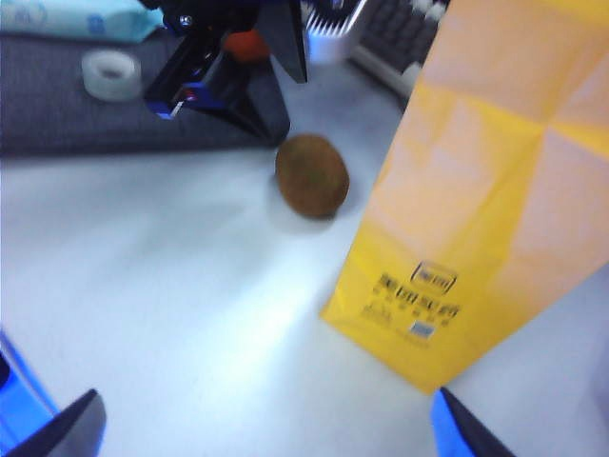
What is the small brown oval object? It looks like a kiwifruit.
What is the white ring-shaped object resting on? It is resting on a dark, flat-looking surface at the upper left.
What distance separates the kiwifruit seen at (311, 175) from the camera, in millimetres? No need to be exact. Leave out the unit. 340
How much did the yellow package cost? I can't tell its price from the photo.
